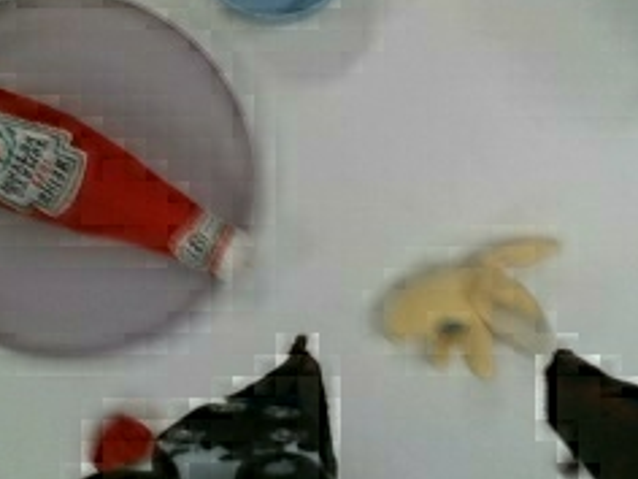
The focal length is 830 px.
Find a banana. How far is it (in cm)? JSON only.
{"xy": [466, 309], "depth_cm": 59.1}
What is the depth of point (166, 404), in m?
0.592
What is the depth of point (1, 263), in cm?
59.4
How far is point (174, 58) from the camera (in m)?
0.595
